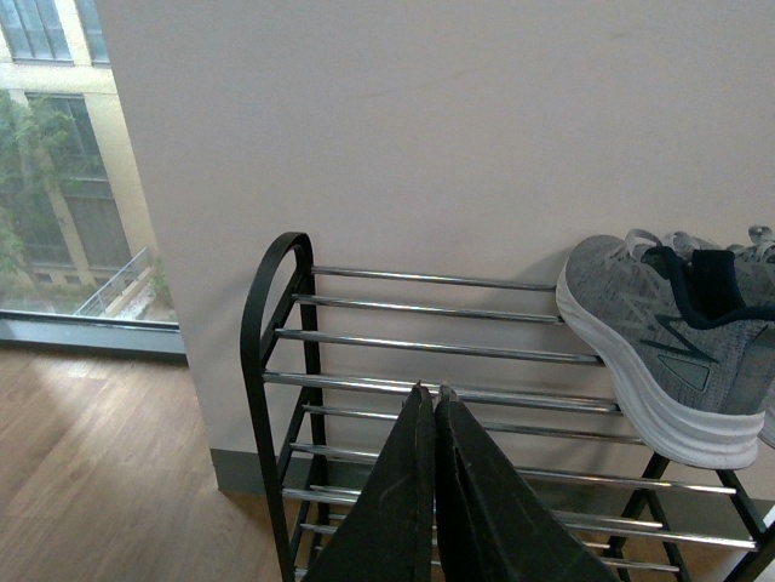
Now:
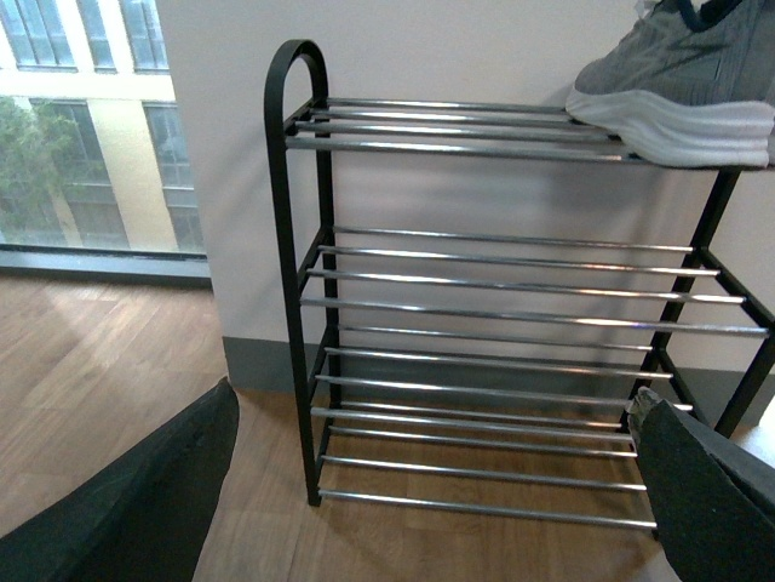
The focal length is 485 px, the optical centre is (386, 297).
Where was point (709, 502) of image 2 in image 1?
on the gripper
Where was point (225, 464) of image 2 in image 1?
on the gripper
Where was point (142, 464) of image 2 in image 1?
on the gripper
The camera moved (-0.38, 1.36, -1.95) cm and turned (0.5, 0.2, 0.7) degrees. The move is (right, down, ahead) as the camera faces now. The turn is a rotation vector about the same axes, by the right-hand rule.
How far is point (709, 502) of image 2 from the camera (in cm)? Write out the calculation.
Match in image 1: it moves with the camera, so can't triangulate
Estimated depth ≈ 7.7 cm
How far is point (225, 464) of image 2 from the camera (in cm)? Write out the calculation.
Match in image 1: it moves with the camera, so can't triangulate
Estimated depth ≈ 9.6 cm
